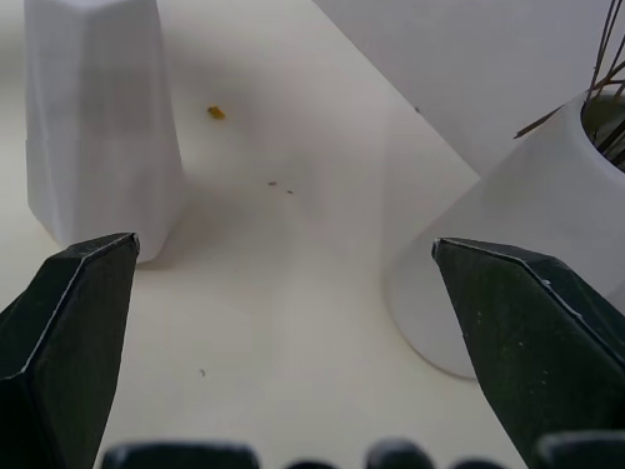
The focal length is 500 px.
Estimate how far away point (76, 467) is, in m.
0.067
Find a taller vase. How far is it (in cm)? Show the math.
Pixel: (105, 175)
Endpoints: (26, 106), (171, 105)
Size in pixels = √((171 − 26)² + (106 − 105)²) = 145 px
Real size ≈ 5.7 cm
Depth = focal length × real size ÷ size in pixels = 500 × 5.7 ÷ 145 = 19.7 cm
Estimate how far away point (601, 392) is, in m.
0.061
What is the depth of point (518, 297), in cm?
7.7
